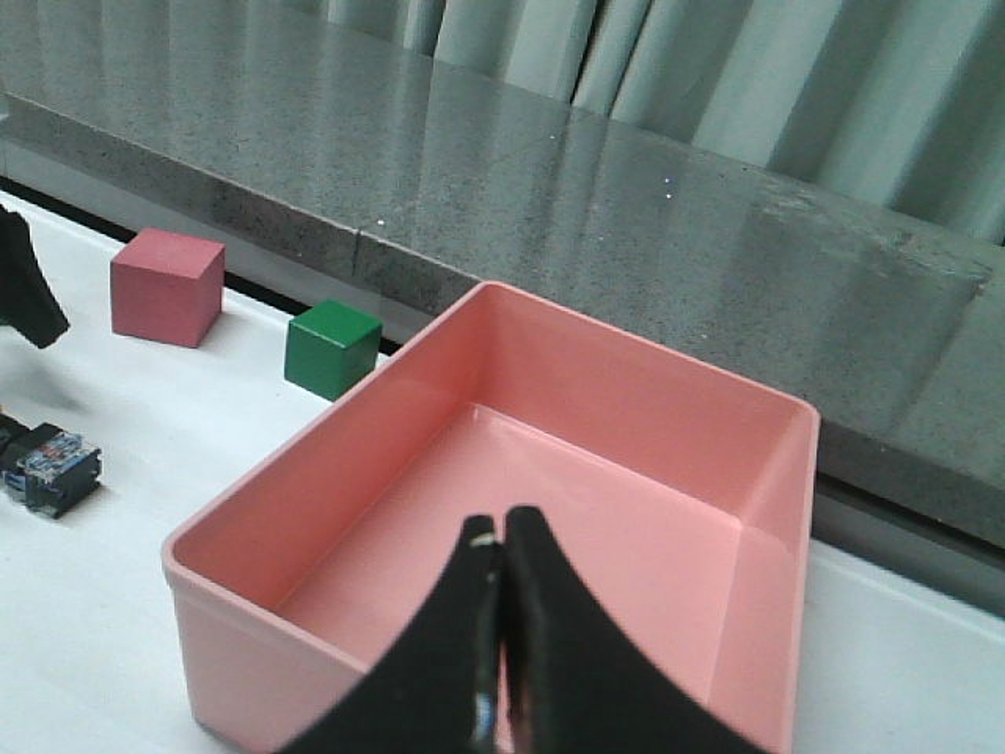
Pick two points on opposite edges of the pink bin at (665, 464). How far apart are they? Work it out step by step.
Real size: about 29.6 cm
Edges: (193, 517), (809, 517)
Size in pixels = 809 - 193 = 616 px
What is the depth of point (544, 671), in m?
0.074
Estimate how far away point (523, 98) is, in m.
1.076
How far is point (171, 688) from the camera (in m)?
0.354
